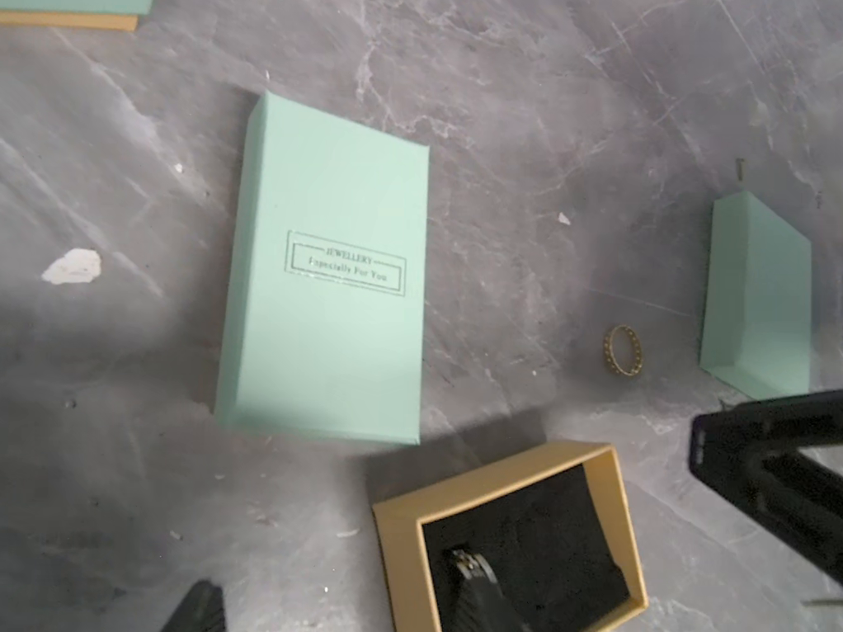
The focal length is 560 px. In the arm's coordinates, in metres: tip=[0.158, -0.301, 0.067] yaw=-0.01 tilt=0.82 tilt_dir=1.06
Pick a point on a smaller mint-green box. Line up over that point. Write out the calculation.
Smaller mint-green box: pixel (320, 362)
Where the gripper would land: (248, 545)
Error right in the image: about 0.008 m
Error up in the image: about 0.043 m
Image right, in the arm's axes = (cos(yaw), sin(yaw)) = (cos(-0.01), sin(-0.01)) = (1.000, -0.010)
Image up, in the arm's axes = (-sin(yaw), cos(yaw)) = (0.010, 1.000)
Move = error right * image right + error up * image up = 0.008 * (1.000, -0.010) + 0.043 * (0.010, 1.000) = (0.008, 0.043) m
New position = tip + move = (0.158, -0.301) + (0.008, 0.043) = (0.166, -0.258) m
Length of the move = sqrt(0.008^2 + 0.043^2) = 0.044 m
Lined up before the move (within 0.02 m)? 0.044 >= 0.02, so no
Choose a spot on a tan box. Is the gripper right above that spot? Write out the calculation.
Tan box: pixel (496, 479)
Where the gripper would land: (248, 545)
Error right in the image: about 0.069 m
Error up in the image: about 0.014 m
Image right, in the arm's axes = (cos(yaw), sin(yaw)) = (cos(-0.01), sin(-0.01)) = (1.000, -0.010)
Image up, in the arm's axes = (-sin(yaw), cos(yaw)) = (0.010, 1.000)
Move = error right * image right + error up * image up = 0.069 * (1.000, -0.010) + 0.014 * (0.010, 1.000) = (0.069, 0.013) m
New position = tip + move = (0.158, -0.301) + (0.069, 0.013) = (0.227, -0.288) m
Length of the move = sqrt(0.069^2 + 0.013^2) = 0.070 m
Lined up (within 0.02 m)? 0.070 >= 0.02, so no
